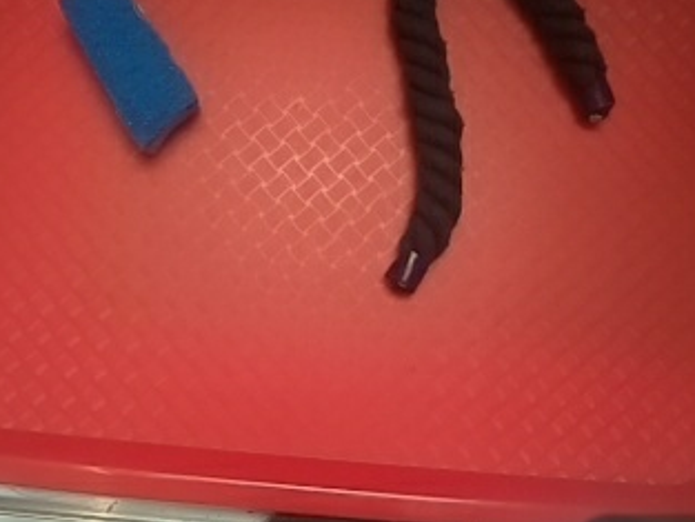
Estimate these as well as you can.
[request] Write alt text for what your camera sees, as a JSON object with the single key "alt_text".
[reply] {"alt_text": "A red tray with a woven texture, with a blue strip and two dark, twisted rope-like pieces reaching in from the top edge."}
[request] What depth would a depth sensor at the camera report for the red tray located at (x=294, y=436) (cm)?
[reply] 27.8 cm
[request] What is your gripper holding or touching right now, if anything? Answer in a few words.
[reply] Can't tell; no grip is visible
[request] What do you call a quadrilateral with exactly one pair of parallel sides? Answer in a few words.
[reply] A trapezoid (or trapezium)
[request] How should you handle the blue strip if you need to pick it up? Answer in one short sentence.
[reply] Grip it gently across its narrow sides, as it may be soft and could bend.
